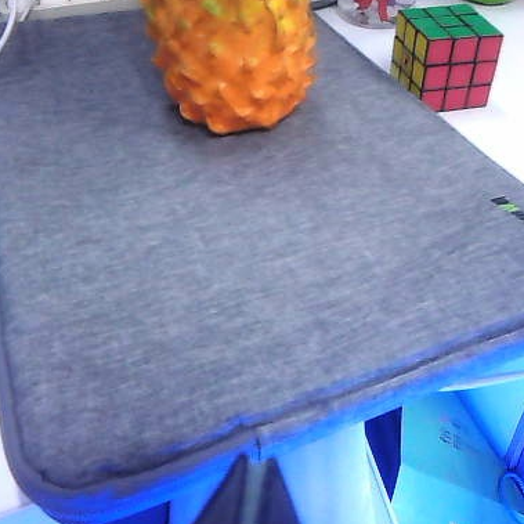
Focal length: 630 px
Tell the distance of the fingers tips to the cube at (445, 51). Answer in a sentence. The straight-line distance between the gripper tips and the cube at (445, 51) is 37.8 cm.
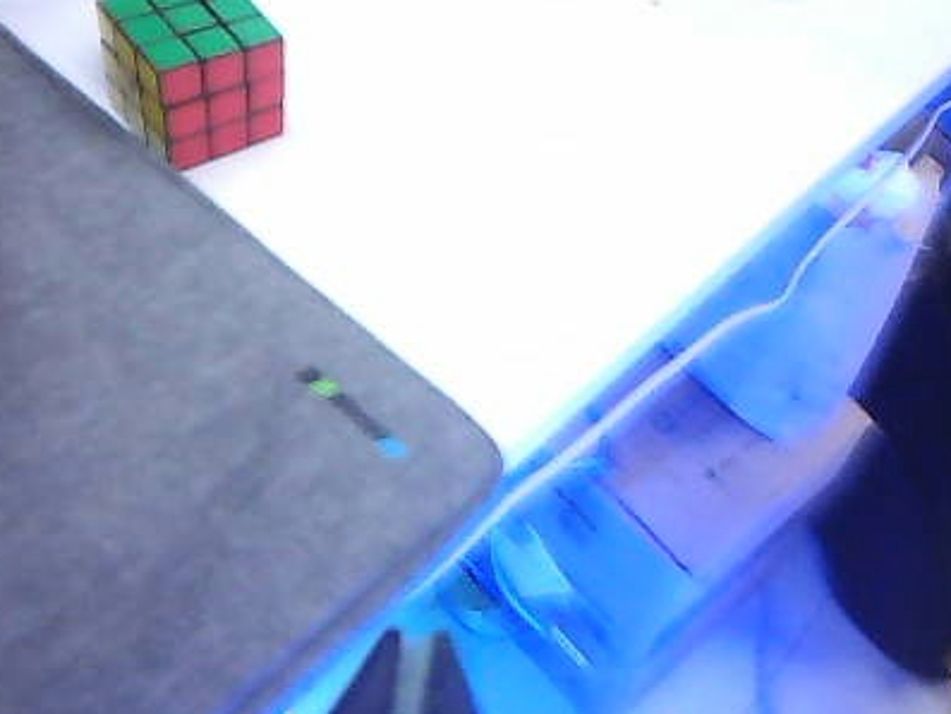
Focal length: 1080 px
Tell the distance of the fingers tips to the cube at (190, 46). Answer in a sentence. The straight-line distance between the gripper tips and the cube at (190, 46) is 39.0 cm.
